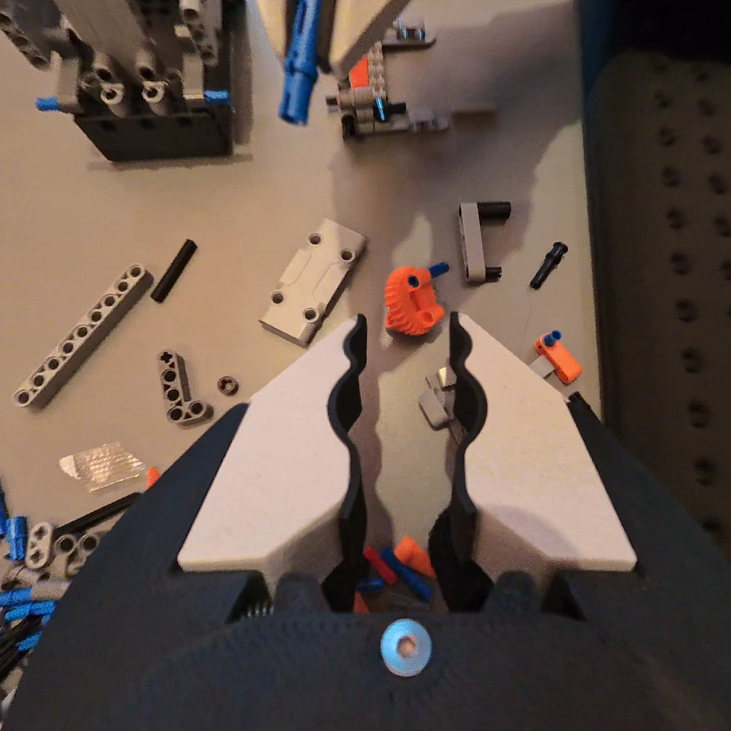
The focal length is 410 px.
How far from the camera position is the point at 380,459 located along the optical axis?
0.563 ft

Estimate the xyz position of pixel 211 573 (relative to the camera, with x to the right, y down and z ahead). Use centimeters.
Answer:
(-2.2, 3.1, 6.5)

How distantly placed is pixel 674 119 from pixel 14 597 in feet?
1.102

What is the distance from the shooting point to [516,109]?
211mm

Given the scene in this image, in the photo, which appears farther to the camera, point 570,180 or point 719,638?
point 570,180

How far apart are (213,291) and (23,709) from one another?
16.1 cm

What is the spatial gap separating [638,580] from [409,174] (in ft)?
0.643

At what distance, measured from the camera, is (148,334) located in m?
0.190

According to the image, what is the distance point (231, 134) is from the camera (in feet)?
0.698

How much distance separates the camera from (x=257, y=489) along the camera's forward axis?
7.6 centimetres

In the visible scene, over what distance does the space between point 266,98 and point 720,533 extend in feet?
0.920

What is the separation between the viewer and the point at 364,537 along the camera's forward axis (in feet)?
0.270

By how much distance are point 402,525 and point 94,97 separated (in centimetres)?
22.1

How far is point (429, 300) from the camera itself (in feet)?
0.570

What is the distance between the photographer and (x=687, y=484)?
0.142 meters

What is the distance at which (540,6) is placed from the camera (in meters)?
0.227

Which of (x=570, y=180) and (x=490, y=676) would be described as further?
(x=570, y=180)

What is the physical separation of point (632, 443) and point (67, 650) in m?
0.174

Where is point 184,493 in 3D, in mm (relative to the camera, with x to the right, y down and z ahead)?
(-31, 23, 77)

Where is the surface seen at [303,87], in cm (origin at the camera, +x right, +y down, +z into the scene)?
(-1.0, -4.7, 7.1)
